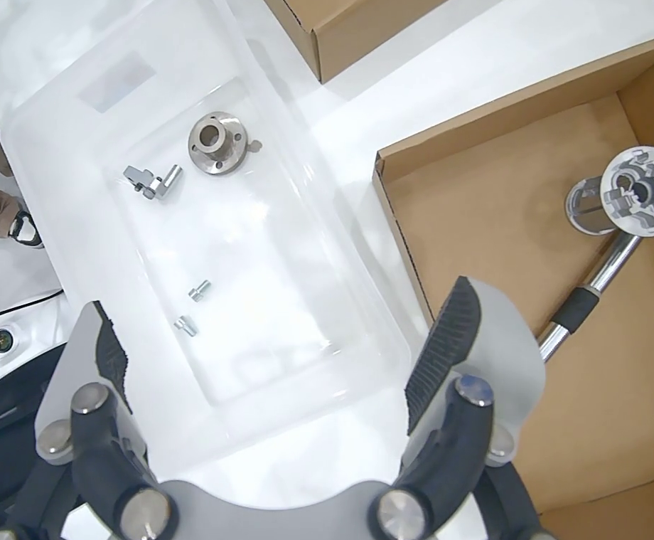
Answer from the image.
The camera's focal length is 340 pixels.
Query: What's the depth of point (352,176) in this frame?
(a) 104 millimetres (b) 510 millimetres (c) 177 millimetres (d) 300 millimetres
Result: d
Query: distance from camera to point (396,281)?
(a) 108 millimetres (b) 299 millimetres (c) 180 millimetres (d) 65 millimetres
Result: b
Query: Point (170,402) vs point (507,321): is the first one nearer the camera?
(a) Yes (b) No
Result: b
